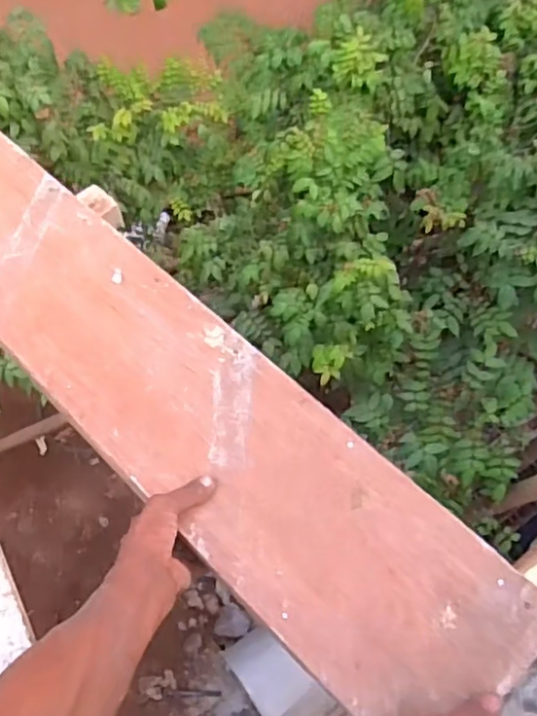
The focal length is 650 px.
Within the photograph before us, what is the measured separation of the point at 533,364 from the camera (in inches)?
74.85

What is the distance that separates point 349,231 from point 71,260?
1073mm

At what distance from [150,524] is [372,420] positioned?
1.390m

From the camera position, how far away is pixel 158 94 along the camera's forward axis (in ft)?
6.756

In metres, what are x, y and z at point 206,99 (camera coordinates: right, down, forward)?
(-0.184, -0.740, 1.989)

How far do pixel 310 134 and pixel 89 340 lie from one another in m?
1.053

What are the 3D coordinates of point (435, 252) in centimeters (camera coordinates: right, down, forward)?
(47.2, -29.3, 196.0)

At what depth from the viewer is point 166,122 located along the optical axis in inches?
77.16

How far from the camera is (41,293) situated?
27.45 inches

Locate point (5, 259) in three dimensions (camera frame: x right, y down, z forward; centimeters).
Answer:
(-29.4, -10.9, 72.4)

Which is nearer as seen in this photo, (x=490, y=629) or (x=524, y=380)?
(x=490, y=629)

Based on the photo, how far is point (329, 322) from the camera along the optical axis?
1.616 m

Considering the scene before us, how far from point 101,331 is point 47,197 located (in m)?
0.202

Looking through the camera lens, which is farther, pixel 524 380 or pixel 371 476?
pixel 524 380

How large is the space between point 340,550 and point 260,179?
143.7cm

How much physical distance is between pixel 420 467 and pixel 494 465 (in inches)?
7.76

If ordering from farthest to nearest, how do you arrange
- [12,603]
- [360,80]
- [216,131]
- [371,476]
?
[216,131], [360,80], [371,476], [12,603]

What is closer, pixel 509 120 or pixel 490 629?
pixel 490 629

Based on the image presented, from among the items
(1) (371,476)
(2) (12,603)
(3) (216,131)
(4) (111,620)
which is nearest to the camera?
(4) (111,620)

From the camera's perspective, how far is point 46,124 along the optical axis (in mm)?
1871

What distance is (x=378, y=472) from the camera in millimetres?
576

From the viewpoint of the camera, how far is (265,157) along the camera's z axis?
1.846 meters

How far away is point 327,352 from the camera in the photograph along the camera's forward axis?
1.650 meters
